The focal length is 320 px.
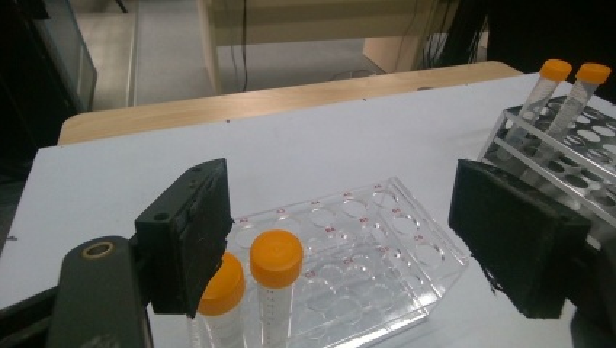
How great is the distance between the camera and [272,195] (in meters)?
0.310

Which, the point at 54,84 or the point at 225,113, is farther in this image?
the point at 54,84

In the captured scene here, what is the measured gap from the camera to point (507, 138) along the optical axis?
332 mm

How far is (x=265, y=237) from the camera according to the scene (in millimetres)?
126

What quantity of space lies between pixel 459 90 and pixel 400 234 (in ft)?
1.330

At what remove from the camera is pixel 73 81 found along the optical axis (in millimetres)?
1323

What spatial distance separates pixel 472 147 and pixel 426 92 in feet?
0.465

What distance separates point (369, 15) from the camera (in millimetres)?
1583

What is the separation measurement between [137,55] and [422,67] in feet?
6.192

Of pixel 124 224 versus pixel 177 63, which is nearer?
pixel 124 224

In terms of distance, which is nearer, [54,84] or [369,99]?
[369,99]

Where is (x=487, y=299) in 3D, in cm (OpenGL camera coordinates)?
(14.0, -9.8, -24.4)

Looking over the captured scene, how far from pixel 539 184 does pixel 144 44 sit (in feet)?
8.706

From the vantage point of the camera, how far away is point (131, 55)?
2.159 meters

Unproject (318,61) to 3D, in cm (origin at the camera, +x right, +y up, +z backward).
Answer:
(7.8, 79.5, -222.1)

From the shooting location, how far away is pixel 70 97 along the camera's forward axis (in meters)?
1.227

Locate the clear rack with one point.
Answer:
[378, 247]

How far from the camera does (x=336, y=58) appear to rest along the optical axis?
89.34 inches
